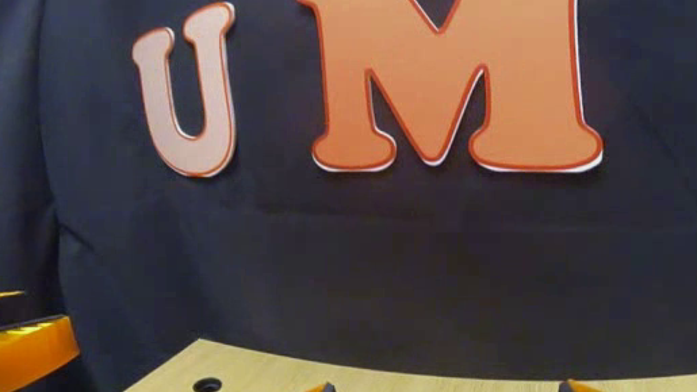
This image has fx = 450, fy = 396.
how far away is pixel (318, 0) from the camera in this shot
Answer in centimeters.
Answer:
49.7 cm
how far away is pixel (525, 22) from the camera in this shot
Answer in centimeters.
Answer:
40.0 cm
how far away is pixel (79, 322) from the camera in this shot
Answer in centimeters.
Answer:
76.2 cm
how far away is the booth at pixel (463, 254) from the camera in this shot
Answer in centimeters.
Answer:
52.2 cm
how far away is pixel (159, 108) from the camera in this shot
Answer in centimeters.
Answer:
67.4 cm
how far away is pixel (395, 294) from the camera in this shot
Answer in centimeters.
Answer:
58.6 cm
